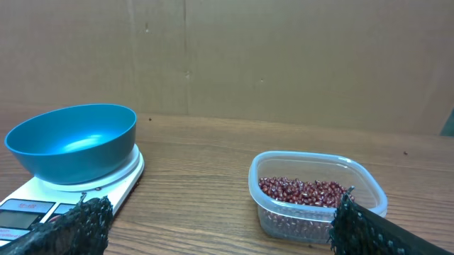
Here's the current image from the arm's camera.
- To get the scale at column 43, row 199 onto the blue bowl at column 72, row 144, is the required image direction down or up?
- Up.
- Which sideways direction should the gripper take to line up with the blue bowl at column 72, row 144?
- Left.
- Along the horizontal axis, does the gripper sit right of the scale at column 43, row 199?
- Yes.
